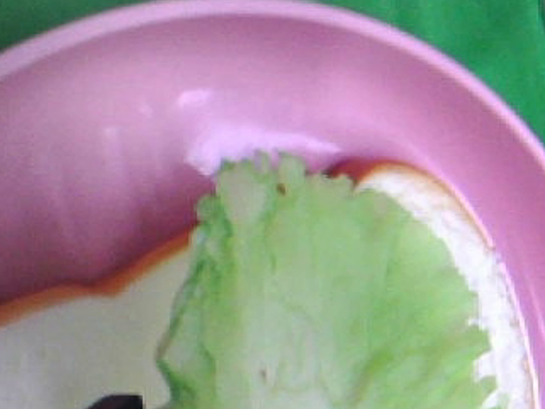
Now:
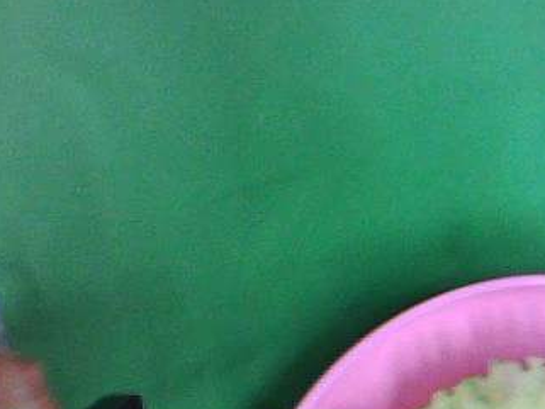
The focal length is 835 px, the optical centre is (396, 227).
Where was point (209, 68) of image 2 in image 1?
out of view
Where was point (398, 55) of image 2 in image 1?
out of view
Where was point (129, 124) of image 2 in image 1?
out of view
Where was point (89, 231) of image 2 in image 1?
out of view
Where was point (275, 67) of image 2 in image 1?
out of view
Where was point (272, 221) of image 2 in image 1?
out of view
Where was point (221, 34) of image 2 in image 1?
out of view
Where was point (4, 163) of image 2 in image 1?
out of view
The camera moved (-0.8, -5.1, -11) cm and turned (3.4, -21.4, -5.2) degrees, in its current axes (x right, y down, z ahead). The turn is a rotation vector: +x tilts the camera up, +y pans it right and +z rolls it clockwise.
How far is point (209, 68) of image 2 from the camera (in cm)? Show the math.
Same point in image 1: out of view, so can't triangulate
Depth by eye ≈ 29.1 cm
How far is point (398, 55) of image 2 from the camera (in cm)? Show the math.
Same point in image 1: out of view, so can't triangulate
Depth by eye ≈ 30.9 cm
